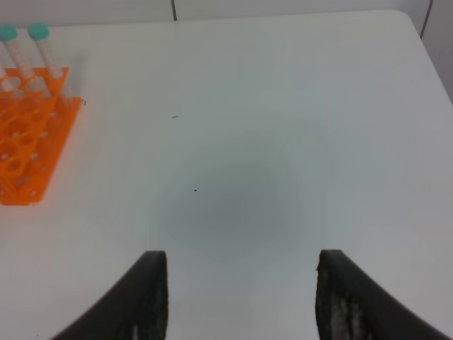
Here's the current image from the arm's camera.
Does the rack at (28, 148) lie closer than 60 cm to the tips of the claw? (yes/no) Yes
